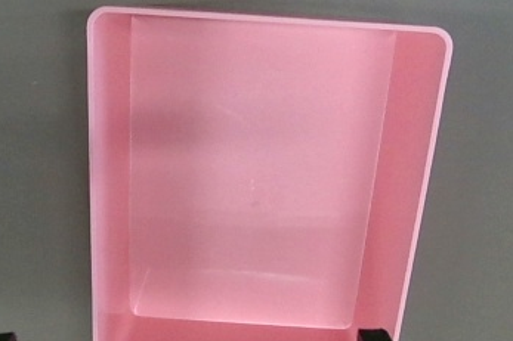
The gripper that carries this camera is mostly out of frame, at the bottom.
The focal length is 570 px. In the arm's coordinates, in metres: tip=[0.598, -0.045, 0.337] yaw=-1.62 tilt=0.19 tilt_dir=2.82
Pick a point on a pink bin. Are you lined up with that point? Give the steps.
Pink bin: at (253, 189)
Going straight down, the gripper lands at: (229, 84)
Offset right in the picture ≈ 0.021 m
Offset up in the picture ≈ -0.097 m
Picture right, in the arm's axes = (cos(yaw), sin(yaw)) = (cos(-1.62), sin(-1.62)) = (-0.049, -0.999)
Picture up, in the arm's axes = (-sin(yaw), cos(yaw)) = (0.999, -0.049)
Move = offset right × picture right + offset up × picture up = 0.021 × (-0.049, -0.999) + (-0.097) × (0.999, -0.049) = (-0.098, -0.016) m
Target = tip + move = (0.598, -0.045) + (-0.098, -0.016) = (0.500, -0.061) m
Length of the move = √((-0.098)² + (-0.016)²) = 0.099 m
Lined up (within 0.02 m)? 0.099 ≥ 0.02, so no
